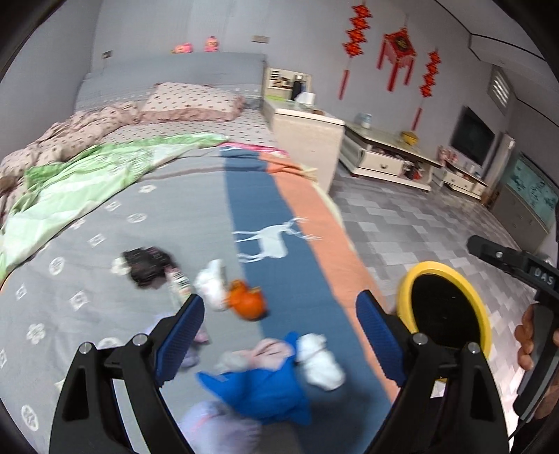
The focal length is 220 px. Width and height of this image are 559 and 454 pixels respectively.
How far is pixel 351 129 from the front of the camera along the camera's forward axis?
193.4cm

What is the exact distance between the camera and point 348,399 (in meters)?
0.20

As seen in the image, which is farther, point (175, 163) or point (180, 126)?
point (180, 126)

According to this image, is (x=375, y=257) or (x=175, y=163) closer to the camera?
(x=175, y=163)

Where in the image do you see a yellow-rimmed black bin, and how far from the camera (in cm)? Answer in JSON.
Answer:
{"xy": [447, 307], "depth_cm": 39.3}

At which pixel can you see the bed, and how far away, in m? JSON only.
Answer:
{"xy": [167, 196], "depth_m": 0.486}

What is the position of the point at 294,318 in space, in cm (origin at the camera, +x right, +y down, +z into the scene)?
(2.1, 11.4, 29.0)

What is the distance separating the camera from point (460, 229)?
1814 millimetres

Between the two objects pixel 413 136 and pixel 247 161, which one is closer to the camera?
pixel 247 161

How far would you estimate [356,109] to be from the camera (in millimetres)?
2127

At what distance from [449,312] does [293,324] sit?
1.388 feet

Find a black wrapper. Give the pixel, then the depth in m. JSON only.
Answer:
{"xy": [146, 264], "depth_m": 0.281}

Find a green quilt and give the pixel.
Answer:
(80, 189)

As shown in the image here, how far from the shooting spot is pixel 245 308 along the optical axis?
0.871ft

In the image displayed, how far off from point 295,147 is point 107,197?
1.07m

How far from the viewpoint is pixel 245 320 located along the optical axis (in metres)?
0.28

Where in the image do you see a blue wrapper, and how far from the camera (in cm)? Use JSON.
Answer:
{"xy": [258, 388], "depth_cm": 18.1}

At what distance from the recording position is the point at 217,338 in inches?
10.06

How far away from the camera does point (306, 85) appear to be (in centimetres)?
167.8

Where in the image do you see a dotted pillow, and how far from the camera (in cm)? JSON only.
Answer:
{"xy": [191, 101], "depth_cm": 124.3}

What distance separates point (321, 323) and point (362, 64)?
269.5 centimetres

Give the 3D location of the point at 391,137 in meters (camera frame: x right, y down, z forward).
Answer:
(1.369, -1.233, 2.164)

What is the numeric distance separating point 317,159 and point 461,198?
11.133 feet
